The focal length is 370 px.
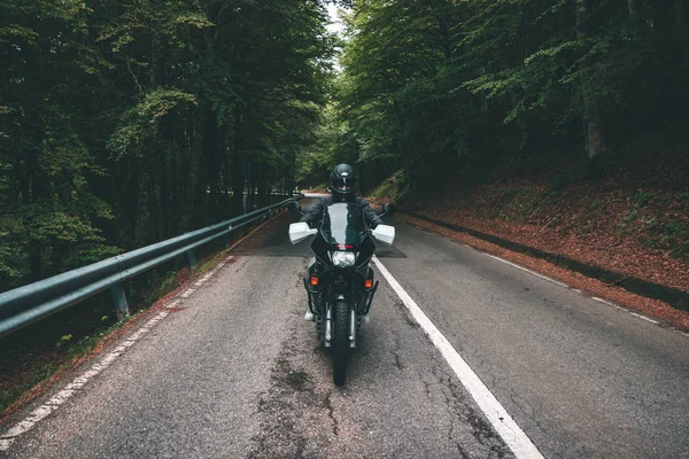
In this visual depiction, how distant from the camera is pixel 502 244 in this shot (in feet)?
37.7

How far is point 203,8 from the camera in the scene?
35.4ft

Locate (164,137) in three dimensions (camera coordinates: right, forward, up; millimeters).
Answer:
(-7181, 14961, 3694)

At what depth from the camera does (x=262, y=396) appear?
3.16m

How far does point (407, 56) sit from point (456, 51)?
3237mm

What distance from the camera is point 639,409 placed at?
3.06 m

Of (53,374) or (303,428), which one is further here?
(53,374)

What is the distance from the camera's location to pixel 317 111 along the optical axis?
691 inches

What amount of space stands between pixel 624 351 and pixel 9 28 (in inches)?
420

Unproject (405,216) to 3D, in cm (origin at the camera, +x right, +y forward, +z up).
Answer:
(373, 2275, 80)

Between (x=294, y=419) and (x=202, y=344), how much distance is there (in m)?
1.85

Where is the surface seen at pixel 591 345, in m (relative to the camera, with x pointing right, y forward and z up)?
(2.87, 4.34, -1.35)

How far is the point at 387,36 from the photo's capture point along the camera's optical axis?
18.4 m

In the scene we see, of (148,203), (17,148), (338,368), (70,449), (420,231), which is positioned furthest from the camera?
(420,231)

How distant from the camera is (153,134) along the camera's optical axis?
930 cm

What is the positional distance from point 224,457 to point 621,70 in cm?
1114

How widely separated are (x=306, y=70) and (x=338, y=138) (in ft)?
99.3

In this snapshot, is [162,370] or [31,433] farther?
[162,370]

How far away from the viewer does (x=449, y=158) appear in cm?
2600

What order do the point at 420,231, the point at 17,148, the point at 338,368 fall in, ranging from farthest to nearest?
the point at 420,231 → the point at 17,148 → the point at 338,368

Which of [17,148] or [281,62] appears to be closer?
[17,148]

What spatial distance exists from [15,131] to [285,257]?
20.3 feet

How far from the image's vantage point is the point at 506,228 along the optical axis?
12945 millimetres
